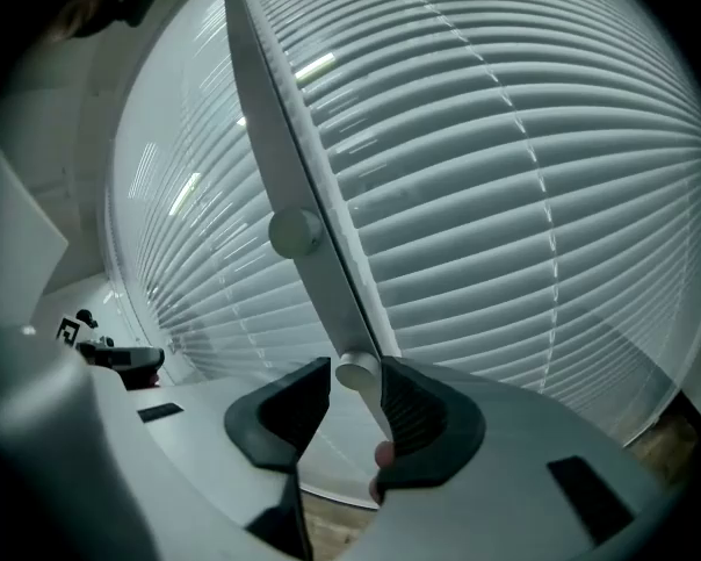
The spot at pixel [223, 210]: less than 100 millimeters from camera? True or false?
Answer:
false
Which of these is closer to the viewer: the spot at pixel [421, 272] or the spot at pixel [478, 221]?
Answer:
the spot at pixel [478, 221]
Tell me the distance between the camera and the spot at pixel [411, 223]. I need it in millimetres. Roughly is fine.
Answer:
102 millimeters
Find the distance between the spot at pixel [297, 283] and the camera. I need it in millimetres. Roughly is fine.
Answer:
158 millimeters
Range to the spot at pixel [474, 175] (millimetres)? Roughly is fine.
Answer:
81 millimeters
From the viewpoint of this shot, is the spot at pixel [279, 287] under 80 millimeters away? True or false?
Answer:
false
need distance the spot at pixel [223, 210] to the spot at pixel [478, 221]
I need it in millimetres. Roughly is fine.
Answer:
237 millimeters
